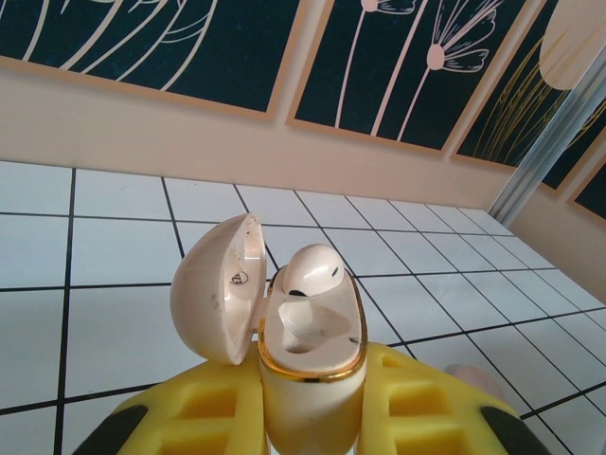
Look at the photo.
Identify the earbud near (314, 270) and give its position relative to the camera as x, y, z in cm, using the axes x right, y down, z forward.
0.3, 1.0, 9.0
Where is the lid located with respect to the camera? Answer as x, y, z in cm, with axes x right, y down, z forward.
-1.5, 1.1, 6.7
